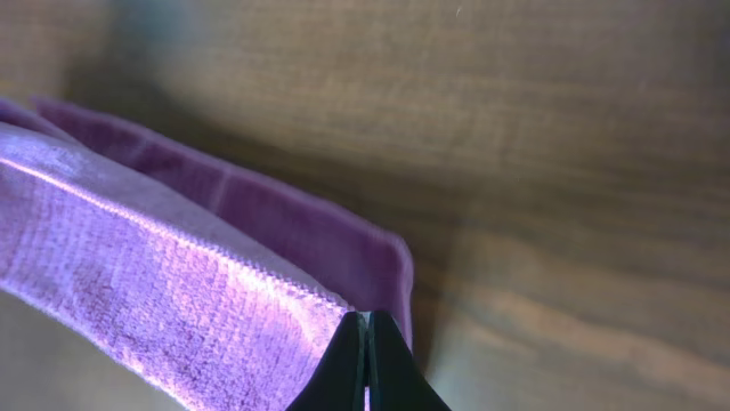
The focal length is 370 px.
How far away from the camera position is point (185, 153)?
0.230 meters

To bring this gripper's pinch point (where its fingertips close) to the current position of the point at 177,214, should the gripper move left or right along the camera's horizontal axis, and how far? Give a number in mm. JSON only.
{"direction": "left", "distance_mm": 90}

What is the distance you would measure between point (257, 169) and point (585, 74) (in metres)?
0.177

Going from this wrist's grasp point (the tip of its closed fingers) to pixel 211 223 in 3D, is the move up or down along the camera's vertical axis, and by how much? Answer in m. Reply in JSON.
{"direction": "up", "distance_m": 0.025}

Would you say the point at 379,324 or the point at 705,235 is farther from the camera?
the point at 705,235

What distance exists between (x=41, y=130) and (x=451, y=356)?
25.5cm

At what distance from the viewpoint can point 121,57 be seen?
0.858ft

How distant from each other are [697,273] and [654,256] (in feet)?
0.052

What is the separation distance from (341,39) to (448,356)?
17.9 cm

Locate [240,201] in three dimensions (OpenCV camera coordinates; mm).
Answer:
(-71, -1, 215)

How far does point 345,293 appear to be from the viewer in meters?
0.190

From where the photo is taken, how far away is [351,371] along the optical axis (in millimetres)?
64

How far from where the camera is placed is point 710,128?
0.512 feet

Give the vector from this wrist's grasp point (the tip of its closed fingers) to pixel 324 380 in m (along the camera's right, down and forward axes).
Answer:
(-0.006, -0.006, -0.034)

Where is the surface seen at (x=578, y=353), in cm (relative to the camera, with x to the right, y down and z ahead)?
(9.5, 6.5, 16.0)

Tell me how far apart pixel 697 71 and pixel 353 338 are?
0.624ft

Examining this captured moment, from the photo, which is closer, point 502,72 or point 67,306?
point 502,72

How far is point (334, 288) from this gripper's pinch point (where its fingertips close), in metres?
0.098

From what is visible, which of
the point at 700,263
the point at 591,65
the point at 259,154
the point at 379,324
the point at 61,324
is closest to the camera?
the point at 379,324

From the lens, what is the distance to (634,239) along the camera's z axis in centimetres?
15.9

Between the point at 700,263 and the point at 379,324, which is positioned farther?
the point at 700,263

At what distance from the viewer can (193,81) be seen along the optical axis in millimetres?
240

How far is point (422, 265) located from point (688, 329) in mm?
111

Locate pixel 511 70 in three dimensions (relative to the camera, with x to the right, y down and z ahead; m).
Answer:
(0.074, -0.066, 0.183)

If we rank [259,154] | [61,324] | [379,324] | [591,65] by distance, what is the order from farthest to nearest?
[61,324], [259,154], [591,65], [379,324]

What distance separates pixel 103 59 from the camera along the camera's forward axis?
26.6 centimetres

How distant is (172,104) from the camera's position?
242 millimetres
